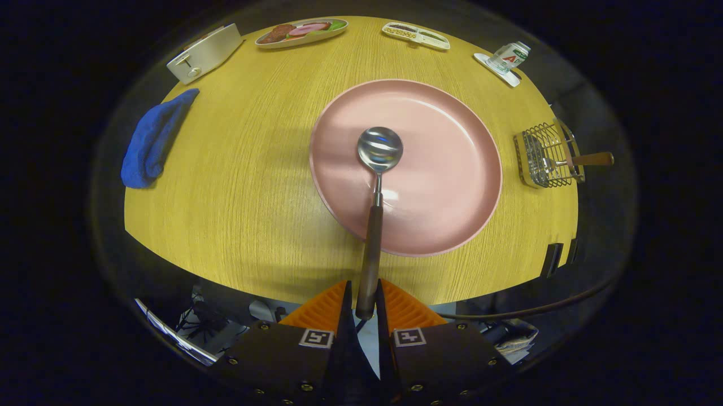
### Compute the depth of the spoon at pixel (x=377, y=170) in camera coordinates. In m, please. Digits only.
0.168

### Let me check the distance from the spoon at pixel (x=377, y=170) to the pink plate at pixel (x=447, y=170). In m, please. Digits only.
0.084

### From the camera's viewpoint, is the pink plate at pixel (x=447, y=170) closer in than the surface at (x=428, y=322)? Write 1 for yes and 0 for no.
0

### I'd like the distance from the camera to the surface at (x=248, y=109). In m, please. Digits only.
0.167

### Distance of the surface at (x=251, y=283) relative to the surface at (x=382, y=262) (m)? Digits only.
0.150

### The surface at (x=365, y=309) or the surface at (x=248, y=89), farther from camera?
surface at (x=248, y=89)

